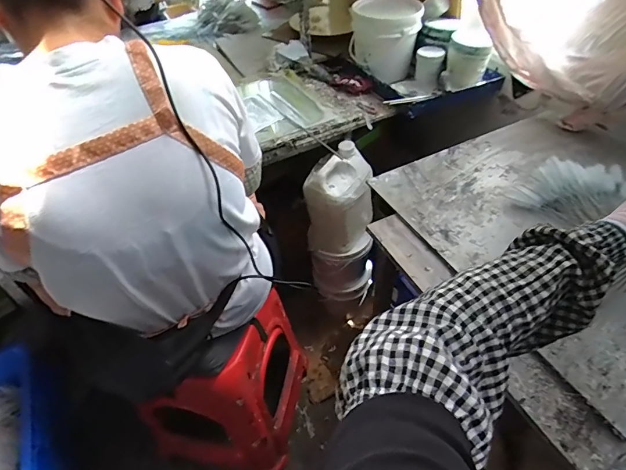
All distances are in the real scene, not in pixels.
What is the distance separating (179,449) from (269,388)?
26.8 centimetres

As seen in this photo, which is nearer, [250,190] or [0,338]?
[250,190]

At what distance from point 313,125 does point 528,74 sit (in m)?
0.524

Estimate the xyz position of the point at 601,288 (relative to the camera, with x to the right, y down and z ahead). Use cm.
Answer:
(24.8, 4.6, 33.8)

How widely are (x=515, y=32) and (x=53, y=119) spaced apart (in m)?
0.947

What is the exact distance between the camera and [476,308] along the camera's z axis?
1.075 ft

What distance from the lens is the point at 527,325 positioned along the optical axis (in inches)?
13.30

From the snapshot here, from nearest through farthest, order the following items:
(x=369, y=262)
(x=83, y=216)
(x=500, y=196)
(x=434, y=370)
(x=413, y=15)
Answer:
(x=434, y=370) < (x=83, y=216) < (x=500, y=196) < (x=413, y=15) < (x=369, y=262)

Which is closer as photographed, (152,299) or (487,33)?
(152,299)

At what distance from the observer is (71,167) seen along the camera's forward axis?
477mm

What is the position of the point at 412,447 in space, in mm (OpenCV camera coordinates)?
(54, 116, 216)

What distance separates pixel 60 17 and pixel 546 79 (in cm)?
94.4

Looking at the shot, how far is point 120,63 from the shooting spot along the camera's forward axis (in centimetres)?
49.3

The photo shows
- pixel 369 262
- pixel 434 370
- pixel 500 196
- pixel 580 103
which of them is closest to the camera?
pixel 434 370

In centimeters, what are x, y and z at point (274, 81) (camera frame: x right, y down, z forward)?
(-11.3, -45.1, 115.4)

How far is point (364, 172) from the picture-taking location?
3.485ft

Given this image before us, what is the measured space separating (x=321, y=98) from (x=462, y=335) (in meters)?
0.929

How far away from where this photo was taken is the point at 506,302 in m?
0.334

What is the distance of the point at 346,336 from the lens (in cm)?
132.6

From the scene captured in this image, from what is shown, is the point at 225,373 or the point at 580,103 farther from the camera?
the point at 580,103

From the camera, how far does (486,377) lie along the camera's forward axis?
321mm

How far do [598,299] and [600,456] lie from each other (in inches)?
10.60

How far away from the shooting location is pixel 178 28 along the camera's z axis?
149.0 centimetres
